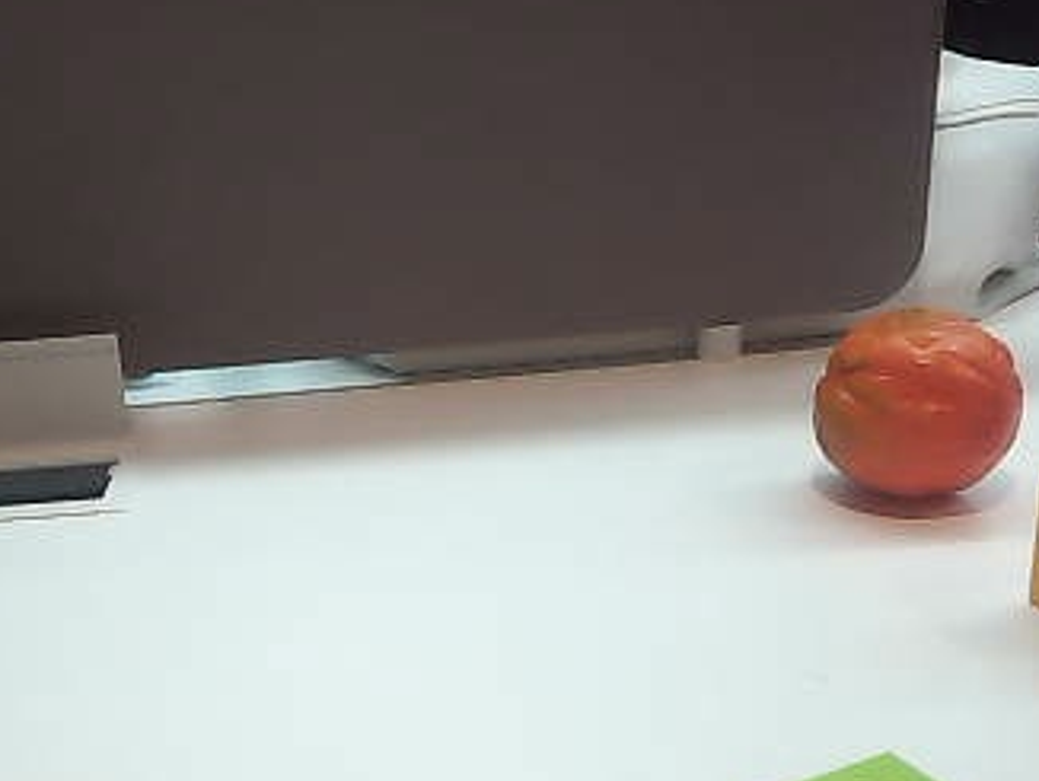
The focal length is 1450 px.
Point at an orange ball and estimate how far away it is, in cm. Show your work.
Position in the image: (916, 393)
Edges: (917, 310), (917, 495)
Apparent size = 495 - 310 = 185 px
Real size ≈ 7.2 cm
Depth = focal length * real size / apparent size = 1450 * 7.2 / 185 = 56.4 cm
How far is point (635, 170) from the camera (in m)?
0.728
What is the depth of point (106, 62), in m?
0.702
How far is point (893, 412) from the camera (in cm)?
55.6
